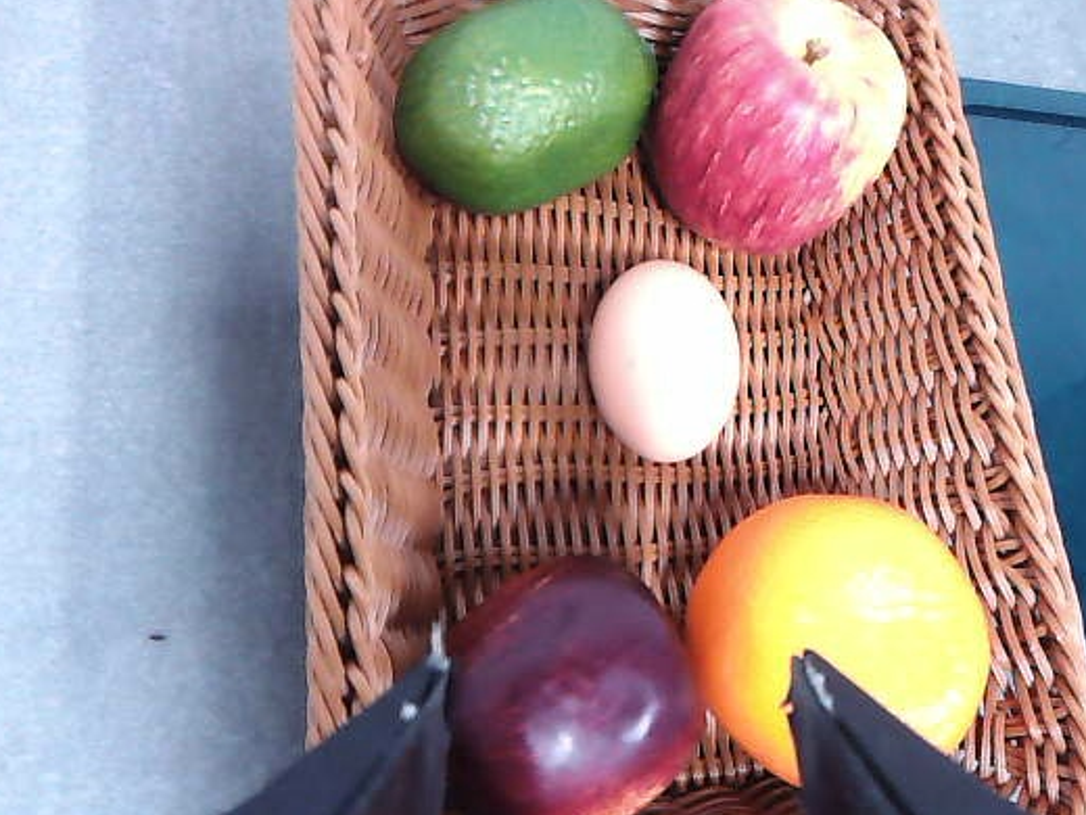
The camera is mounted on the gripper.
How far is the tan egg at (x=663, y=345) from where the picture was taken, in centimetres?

The tan egg at (x=663, y=345) is at a depth of 25.9 cm.

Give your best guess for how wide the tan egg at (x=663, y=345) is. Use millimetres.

To grasp the tan egg at (x=663, y=345), the gripper must open about 42 mm.

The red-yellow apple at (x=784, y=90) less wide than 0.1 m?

Yes

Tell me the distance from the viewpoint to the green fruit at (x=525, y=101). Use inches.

The range from the camera to the green fruit at (x=525, y=101) is 9.9 in.

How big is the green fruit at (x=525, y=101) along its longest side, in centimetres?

Taking its longest dimension, the green fruit at (x=525, y=101) measures about 7.5 cm.

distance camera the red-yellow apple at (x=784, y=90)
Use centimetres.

The estimated depth of the red-yellow apple at (x=784, y=90) from the camera is 25.7 cm.

